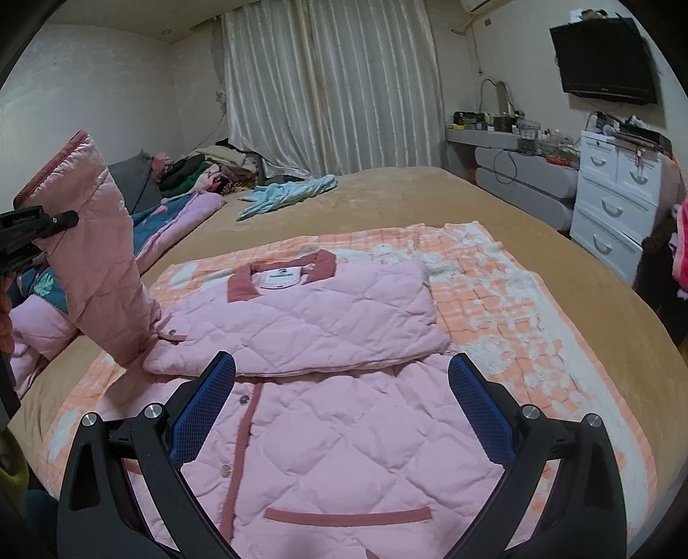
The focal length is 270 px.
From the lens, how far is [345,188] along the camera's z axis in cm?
123.2

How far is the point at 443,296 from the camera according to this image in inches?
16.73

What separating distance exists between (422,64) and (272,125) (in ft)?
5.565

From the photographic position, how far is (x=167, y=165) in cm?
172.0

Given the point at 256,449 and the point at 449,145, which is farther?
the point at 449,145

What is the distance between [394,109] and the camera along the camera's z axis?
2.217 m

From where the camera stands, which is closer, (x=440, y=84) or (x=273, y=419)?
(x=273, y=419)

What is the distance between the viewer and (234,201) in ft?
4.953

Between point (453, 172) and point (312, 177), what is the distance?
153.5cm

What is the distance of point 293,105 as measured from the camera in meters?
2.176

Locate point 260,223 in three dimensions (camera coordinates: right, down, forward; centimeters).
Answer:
(-31.6, -22.7, 97.0)

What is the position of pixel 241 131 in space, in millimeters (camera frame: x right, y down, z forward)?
(-1036, -1553, 2250)

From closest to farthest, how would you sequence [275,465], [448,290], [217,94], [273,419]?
[275,465]
[273,419]
[448,290]
[217,94]

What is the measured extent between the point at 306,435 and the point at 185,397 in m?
0.201

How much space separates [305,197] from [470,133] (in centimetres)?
176.1

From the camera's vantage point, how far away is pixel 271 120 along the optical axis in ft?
7.408

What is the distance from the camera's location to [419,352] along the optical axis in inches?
11.67
